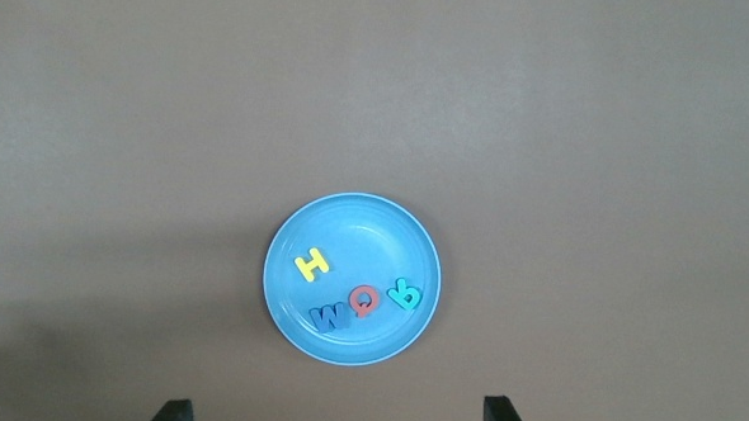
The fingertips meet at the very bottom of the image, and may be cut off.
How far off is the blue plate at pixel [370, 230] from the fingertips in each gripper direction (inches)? Head 0.5 inches to the right, 0.3 inches up and 15.7 inches forward.
